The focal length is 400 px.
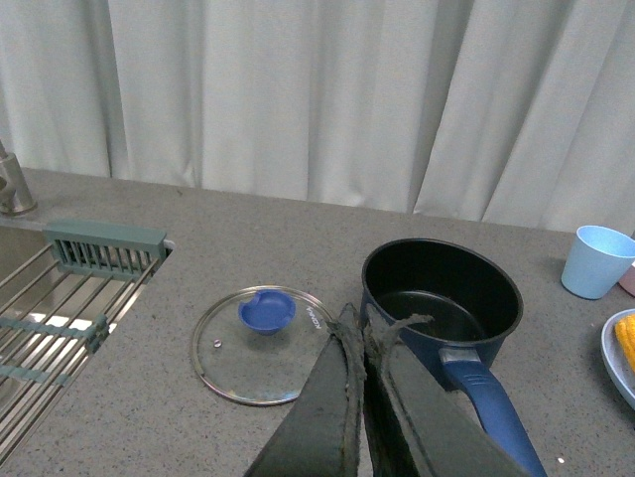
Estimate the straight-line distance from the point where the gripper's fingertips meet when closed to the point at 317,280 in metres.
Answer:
0.452

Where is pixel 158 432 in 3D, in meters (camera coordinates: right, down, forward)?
(-0.144, 0.171, 0.356)

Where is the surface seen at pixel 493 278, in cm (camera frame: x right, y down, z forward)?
(20.5, 4.0, 45.7)

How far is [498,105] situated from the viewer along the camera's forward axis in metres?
0.617

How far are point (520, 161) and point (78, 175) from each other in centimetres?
81.5

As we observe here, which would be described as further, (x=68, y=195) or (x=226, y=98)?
(x=68, y=195)

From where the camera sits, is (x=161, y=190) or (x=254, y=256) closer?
(x=254, y=256)

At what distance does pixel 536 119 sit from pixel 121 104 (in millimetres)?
694

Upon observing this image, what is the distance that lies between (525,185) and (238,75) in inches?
19.99

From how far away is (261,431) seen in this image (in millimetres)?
362

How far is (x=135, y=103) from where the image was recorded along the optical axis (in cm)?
67.6

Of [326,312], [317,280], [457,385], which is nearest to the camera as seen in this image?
[457,385]

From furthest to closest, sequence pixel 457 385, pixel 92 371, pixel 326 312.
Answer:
pixel 326 312 → pixel 92 371 → pixel 457 385

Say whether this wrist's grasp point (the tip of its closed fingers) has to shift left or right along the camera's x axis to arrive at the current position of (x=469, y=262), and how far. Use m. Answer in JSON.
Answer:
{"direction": "right", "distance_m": 0.175}

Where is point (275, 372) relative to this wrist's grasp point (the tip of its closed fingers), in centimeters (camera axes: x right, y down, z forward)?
(-5.4, 11.6, 31.6)

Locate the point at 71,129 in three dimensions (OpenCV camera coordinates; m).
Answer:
(-0.454, -0.212, 0.726)

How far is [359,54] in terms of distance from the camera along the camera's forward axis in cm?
59.7

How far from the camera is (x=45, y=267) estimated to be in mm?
651

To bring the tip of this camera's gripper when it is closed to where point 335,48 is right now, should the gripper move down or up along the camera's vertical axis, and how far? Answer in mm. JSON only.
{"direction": "up", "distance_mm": 319}

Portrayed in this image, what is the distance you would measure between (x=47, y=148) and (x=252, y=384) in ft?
2.202

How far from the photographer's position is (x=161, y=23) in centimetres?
60.5

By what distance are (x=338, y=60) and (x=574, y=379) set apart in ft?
1.751

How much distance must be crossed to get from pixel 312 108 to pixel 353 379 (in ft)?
2.081

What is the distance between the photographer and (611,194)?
0.663 m

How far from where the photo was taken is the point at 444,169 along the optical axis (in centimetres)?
66.2

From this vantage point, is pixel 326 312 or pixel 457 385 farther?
pixel 326 312

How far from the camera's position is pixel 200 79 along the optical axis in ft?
2.147
